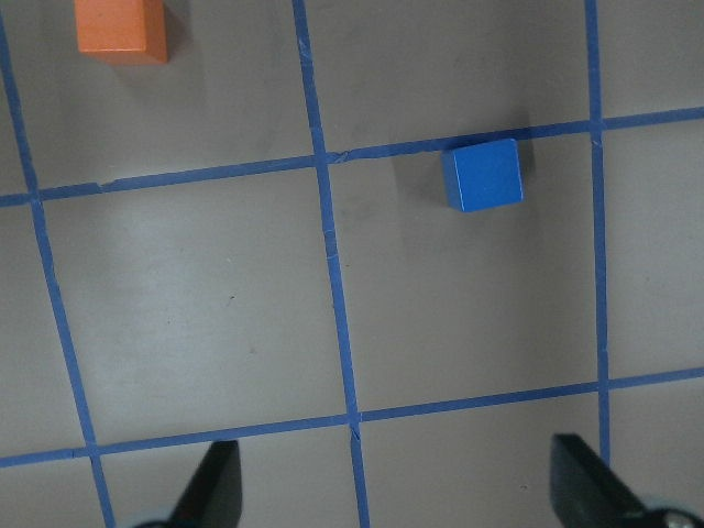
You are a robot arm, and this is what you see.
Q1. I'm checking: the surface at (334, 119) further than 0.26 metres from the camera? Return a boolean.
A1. true

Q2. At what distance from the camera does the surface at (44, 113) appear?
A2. 0.419 metres

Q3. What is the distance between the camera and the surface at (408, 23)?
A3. 0.414 metres

